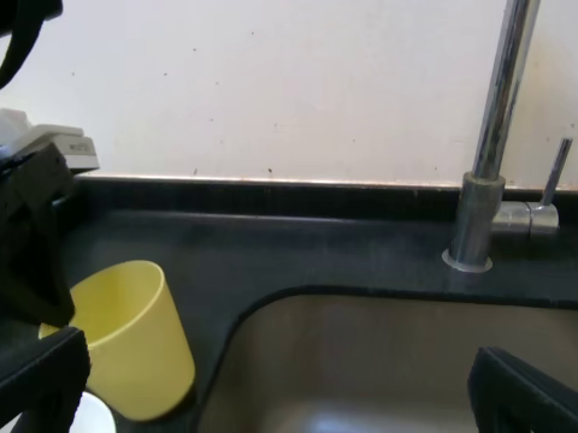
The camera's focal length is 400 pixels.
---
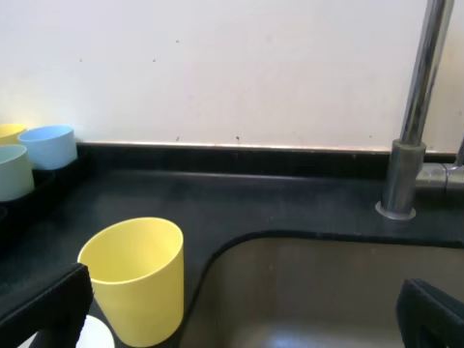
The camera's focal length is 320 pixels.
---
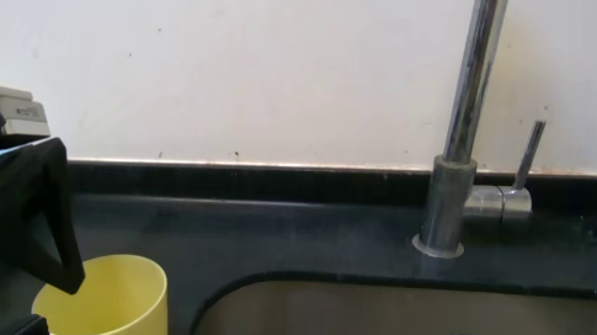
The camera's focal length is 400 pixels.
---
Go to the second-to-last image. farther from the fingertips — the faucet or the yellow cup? The faucet.
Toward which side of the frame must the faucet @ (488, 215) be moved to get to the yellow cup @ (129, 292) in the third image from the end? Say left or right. Left.
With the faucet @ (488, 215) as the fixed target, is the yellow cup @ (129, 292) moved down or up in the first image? Up.
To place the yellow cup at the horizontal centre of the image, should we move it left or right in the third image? Right.
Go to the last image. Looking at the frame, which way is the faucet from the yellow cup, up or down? Up.
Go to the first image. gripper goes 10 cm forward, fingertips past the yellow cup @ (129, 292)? No.
